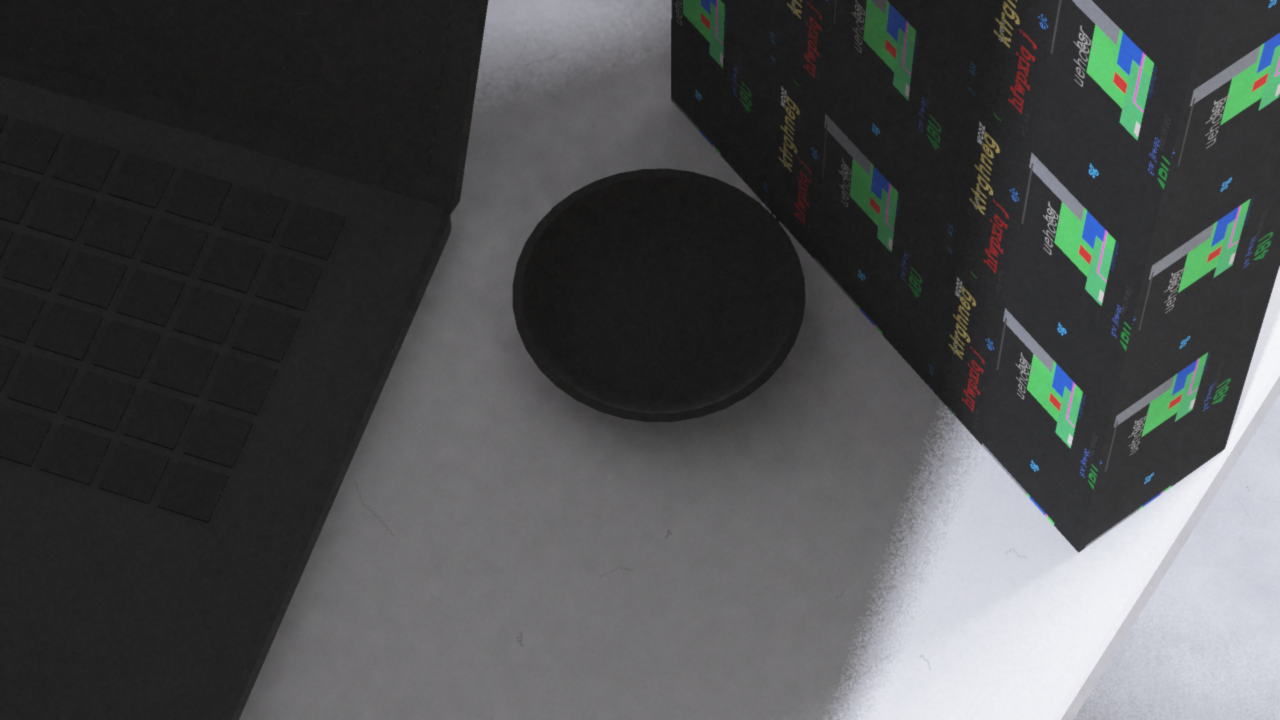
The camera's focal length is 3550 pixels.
1. Please report the distance between the lens and the spot at pixel (72, 631). Measure in centimeters. No need to be exact. Spell it out.
One hundred three centimetres
2. Check the photo: how much farther is the bowl located at (658, 295) than the spot at pixel (1158, 78)? Measure in centimeters. No need to be exact. Spell it out.
Twenty-five centimetres
3. The spot at pixel (745, 69) — depth? Measure in centimeters. No need to be exact. Spell it out.
One hundred six centimetres
4. Estimate depth: the spot at pixel (950, 443). Measure in centimeters. No need to be exact. Spell it out.
One hundred seven centimetres
5. Give me the range from the camera to the spot at pixel (1118, 510). Measure in centimeters. No need to be exact. Spell it out.
One hundred five centimetres
6. Quick one: depth of the spot at pixel (433, 242)? Measure in centimeters. No need to be exact. Spell it out.
One hundred nine centimetres
7. In this picture, how far from the camera is the spot at pixel (284, 277)? Measure in centimeters. No need to be exact. Spell it out.
One hundred nine centimetres
